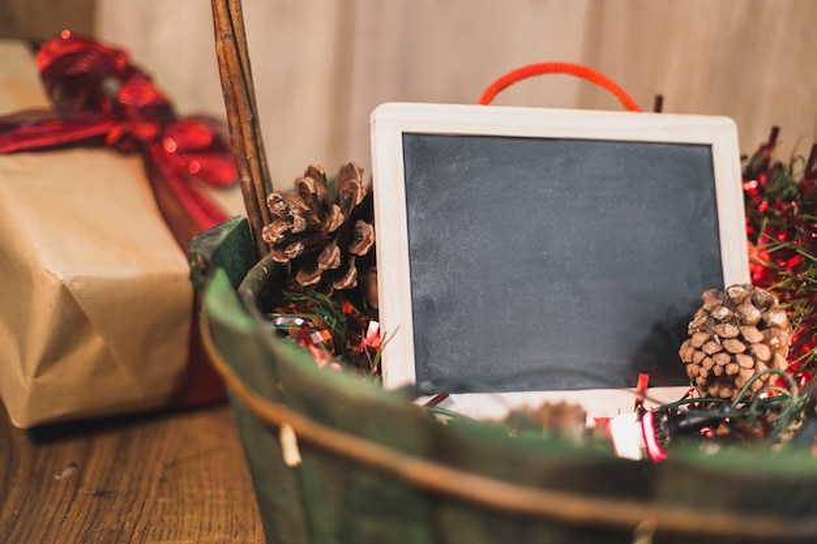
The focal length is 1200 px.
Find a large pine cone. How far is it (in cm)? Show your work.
Location: (323, 227)
Edges: (317, 282), (323, 168)
Apparent size = sqrt((323 - 317)**2 + (282 - 168)**2) = 114 px
Real size ~ 6.4 cm
Distance = focal length * real size / apparent size = 1200 * 6.4 / 114 = 67.4 cm
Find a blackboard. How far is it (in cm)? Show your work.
Location: (548, 243)
Edges: (379, 261), (741, 225)
Apparent size = sqrt((741 - 379)**2 + (261 - 225)**2) = 364 px
Real size ~ 20.6 cm
Distance = focal length * real size / apparent size = 1200 * 20.6 / 364 = 67.9 cm
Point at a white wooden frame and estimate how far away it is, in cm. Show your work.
Location: (530, 127)
Edges: (379, 252), (739, 155)
Apparent size = sqrt((739 - 379)**2 + (252 - 155)**2) = 373 px
Real size ~ 20.9 cm
Distance = focal length * real size / apparent size = 1200 * 20.9 / 373 = 67.2 cm
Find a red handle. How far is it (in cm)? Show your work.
Location: (557, 69)
Edges: (491, 84), (634, 101)
Apparent size = sqrt((634 - 491)**2 + (101 - 84)**2) = 144 px
Real size ~ 8.6 cm
Distance = focal length * real size / apparent size = 1200 * 8.6 / 144 = 71.7 cm
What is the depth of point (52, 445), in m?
0.758
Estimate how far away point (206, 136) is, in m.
0.876
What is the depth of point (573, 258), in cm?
68.3
